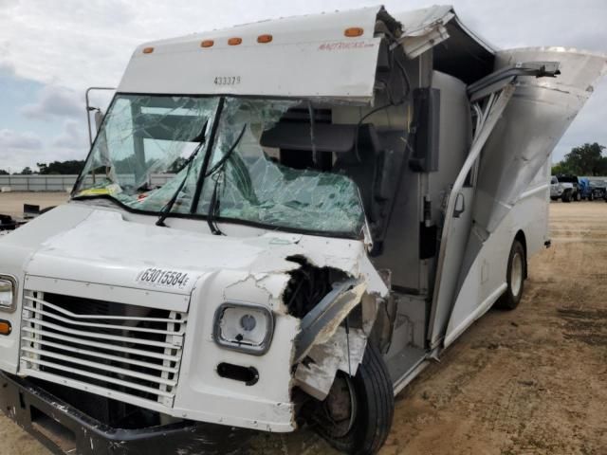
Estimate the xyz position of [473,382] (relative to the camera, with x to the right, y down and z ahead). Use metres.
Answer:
(1.53, 1.39, 4.87)

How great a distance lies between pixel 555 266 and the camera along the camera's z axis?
1005 centimetres

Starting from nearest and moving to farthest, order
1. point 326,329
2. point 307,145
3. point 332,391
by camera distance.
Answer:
point 326,329 → point 332,391 → point 307,145

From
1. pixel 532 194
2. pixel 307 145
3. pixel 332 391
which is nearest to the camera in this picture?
pixel 332 391

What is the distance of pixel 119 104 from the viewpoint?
449 centimetres

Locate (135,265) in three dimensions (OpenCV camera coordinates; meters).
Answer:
(-0.88, 0.20, 2.83)

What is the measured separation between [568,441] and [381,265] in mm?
1921

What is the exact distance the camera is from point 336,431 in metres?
3.47

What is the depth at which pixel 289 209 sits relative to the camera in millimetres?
3500

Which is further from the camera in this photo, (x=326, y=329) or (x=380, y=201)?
(x=380, y=201)

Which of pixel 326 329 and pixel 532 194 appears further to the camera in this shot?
pixel 532 194

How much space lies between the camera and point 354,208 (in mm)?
3434

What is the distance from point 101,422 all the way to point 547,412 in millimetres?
3332

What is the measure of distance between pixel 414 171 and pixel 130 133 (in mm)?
2321

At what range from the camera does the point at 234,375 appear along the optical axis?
2.62 meters

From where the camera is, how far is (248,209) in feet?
11.6

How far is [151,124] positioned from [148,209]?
882 millimetres

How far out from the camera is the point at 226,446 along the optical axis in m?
2.70

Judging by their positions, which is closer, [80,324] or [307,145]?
[80,324]

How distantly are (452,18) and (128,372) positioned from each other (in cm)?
328

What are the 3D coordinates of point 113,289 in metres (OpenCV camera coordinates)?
(-0.97, 0.32, 2.76)

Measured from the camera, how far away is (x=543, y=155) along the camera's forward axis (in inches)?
201

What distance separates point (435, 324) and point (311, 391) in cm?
216
